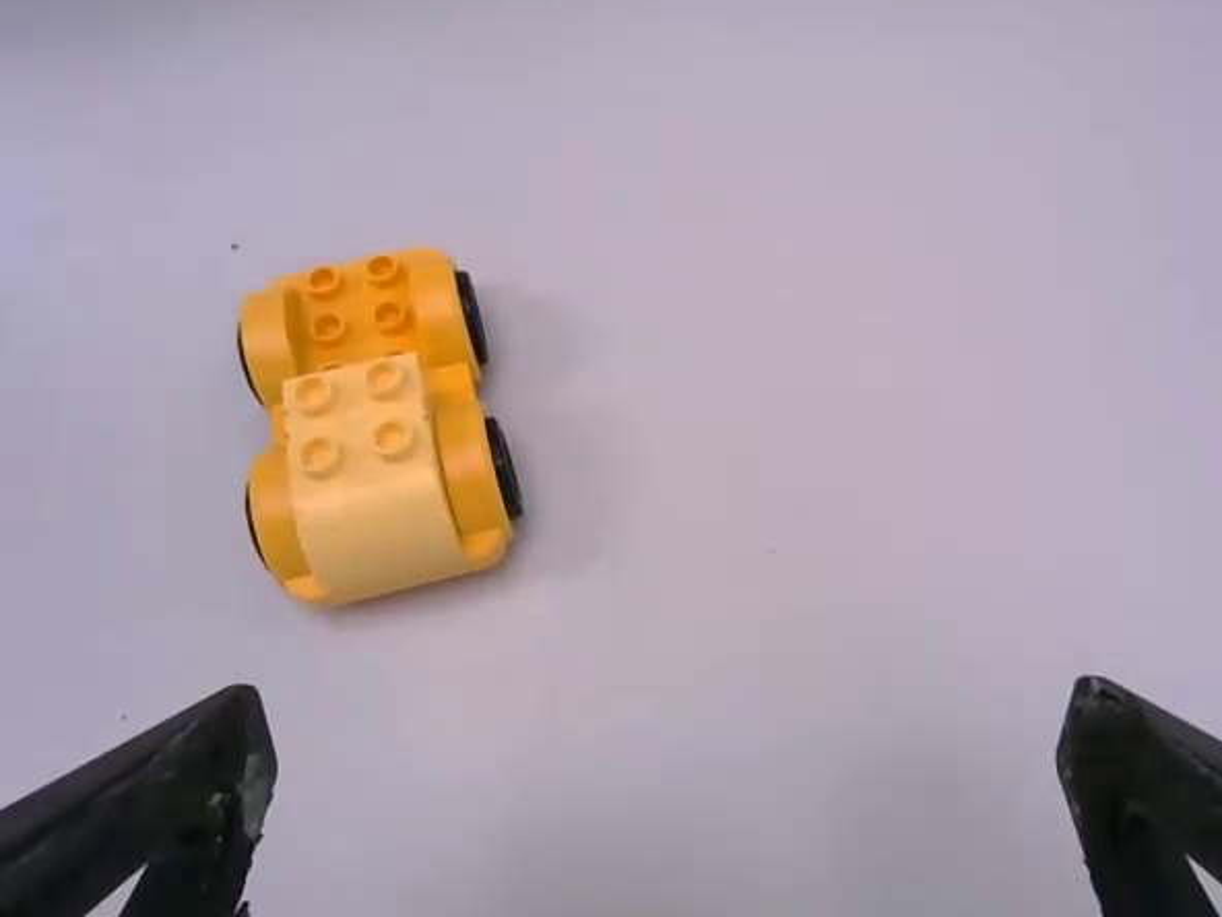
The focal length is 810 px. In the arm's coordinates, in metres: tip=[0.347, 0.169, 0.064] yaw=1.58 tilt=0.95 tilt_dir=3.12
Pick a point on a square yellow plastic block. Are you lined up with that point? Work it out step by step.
Square yellow plastic block: at (378, 533)
Where the gripper would land if it went straight down: (654, 798)
Error right in the picture ≈ -0.061 m
Error up in the picture ≈ 0.052 m
Picture right, in the arm's axes = (cos(yaw), sin(yaw)) = (cos(1.58), sin(1.58)) = (-0.009, 1.000)
Picture up, in the arm's axes = (-sin(yaw), cos(yaw)) = (-1.000, -0.009)
Move = error right × picture right + error up × picture up = -0.061 × (-0.009, 1.000) + 0.052 × (-1.000, -0.009) = (-0.051, -0.061) m
New position = tip + move = (0.347, 0.169) + (-0.051, -0.061) = (0.296, 0.108) m
Distance to move = √((-0.051)² + (-0.061)²) = 0.080 m
Lined up (within 0.02 m)? 0.080 ≥ 0.02, so no
